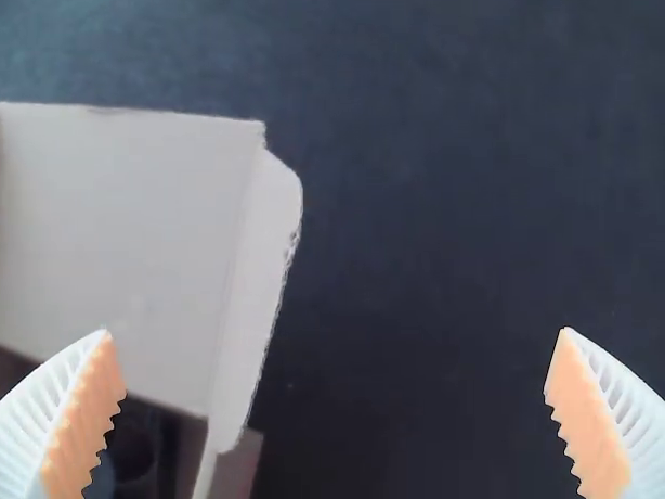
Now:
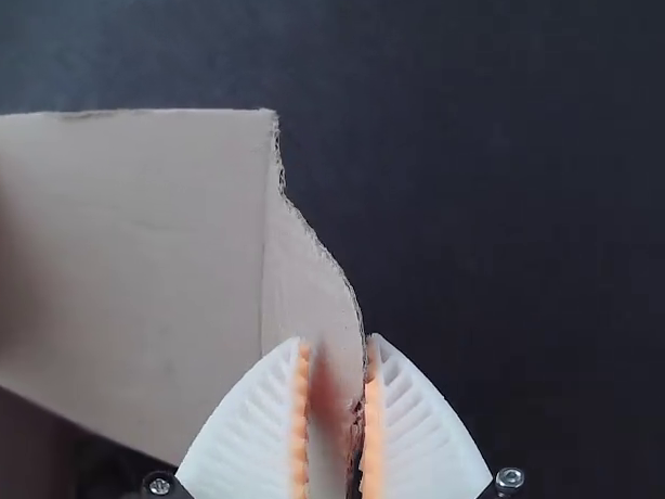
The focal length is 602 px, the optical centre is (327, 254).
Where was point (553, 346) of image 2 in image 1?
[438, 335]
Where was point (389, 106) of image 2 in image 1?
[310, 139]
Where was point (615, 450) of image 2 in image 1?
[494, 423]
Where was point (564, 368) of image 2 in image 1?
[447, 353]
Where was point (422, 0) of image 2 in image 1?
[347, 54]
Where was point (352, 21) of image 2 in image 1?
[285, 66]
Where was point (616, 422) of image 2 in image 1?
[494, 400]
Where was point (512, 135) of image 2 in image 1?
[411, 168]
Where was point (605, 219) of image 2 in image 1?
[486, 238]
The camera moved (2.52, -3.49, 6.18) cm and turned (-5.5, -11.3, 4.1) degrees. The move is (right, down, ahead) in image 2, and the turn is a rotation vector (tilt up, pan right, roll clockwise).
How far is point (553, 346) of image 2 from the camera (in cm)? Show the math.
Same point in image 1: (438, 335)
Lens distortion: too large to triangulate
Depth by eye ≈ 26.0 cm
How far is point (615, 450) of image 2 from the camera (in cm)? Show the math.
Same point in image 1: (494, 423)
Lens distortion: too large to triangulate
Depth by eye ≈ 23.4 cm
